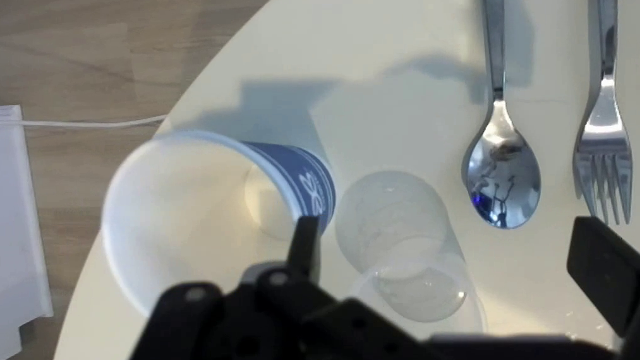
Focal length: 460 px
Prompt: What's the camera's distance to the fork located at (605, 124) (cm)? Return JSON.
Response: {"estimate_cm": 24.0}

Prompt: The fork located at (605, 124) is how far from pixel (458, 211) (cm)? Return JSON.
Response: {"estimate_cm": 9.3}

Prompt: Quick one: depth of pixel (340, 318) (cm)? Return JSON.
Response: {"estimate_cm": 9.3}

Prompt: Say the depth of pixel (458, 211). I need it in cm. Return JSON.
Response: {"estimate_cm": 27.6}

